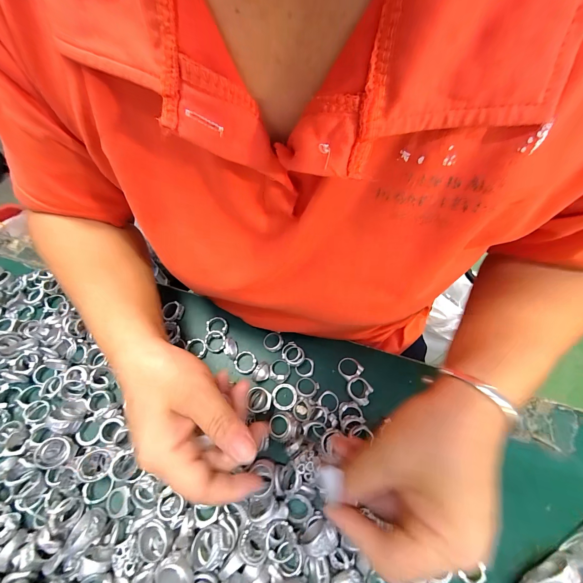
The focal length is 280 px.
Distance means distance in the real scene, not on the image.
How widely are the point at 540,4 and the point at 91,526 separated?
0.40 m

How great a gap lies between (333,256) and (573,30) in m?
0.13

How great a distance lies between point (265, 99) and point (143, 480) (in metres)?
0.30

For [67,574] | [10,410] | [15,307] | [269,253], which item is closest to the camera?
[269,253]

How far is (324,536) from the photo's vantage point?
0.21m

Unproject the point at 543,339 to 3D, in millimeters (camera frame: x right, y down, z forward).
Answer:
(157, 30, 172)

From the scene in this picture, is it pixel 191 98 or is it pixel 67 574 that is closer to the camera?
pixel 191 98

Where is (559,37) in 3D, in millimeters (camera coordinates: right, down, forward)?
(90, -85, 92)

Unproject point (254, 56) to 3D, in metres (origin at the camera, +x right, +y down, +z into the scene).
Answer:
(-0.016, -0.106, 0.124)

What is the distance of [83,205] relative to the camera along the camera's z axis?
235 millimetres

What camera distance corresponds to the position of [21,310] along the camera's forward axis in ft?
1.07

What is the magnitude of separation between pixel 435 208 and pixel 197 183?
0.464 ft

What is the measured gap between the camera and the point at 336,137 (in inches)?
4.60

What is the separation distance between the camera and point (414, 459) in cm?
14.8

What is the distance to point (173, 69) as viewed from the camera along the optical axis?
0.12m

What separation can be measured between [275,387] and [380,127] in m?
0.24

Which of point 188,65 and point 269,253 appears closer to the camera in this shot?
point 188,65

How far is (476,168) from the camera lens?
0.407ft

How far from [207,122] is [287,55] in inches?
1.81

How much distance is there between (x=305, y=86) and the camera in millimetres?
129

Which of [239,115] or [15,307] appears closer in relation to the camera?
[239,115]

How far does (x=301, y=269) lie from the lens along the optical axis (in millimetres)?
197

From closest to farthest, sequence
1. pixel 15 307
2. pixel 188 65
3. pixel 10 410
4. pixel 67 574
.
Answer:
pixel 188 65, pixel 67 574, pixel 10 410, pixel 15 307
